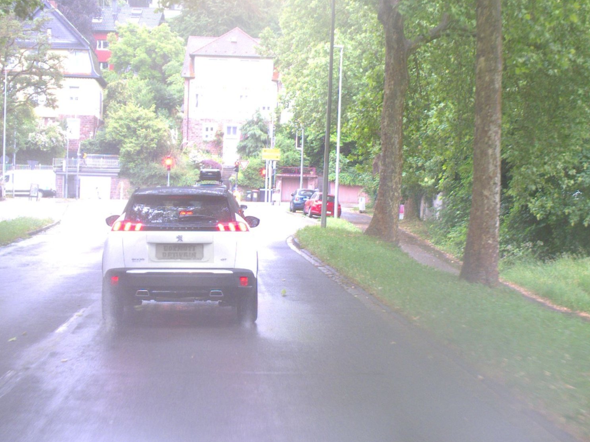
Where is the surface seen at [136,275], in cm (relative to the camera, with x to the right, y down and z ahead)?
(-168, 57, 1438)

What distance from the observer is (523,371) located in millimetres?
11021

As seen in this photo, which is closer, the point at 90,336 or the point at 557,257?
the point at 90,336

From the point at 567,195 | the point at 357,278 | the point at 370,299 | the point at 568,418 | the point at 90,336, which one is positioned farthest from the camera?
the point at 567,195

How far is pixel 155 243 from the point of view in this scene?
47.4 feet

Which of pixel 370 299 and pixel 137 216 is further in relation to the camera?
pixel 370 299

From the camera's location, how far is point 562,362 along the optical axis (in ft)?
37.0

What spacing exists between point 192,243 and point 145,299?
0.80 m

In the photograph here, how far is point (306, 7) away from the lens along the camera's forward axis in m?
75.5

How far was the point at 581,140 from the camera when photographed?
38.3 m

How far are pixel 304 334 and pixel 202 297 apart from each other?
1.16 metres

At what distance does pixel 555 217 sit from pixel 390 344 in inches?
1338

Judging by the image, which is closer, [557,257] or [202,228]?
[202,228]

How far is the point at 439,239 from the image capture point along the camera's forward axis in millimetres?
63636

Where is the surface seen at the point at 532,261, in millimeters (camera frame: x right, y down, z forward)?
(8132, 1373, 47039)

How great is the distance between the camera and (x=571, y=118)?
3838cm

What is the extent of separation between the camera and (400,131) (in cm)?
3755

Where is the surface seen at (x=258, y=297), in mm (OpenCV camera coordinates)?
(-398, 816, 14617)

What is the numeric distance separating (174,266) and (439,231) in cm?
5385

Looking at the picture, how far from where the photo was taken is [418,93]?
4140 cm

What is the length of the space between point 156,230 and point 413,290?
18.1ft

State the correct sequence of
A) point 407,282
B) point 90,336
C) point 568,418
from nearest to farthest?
point 568,418, point 90,336, point 407,282

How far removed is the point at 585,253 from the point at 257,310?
35.7 m
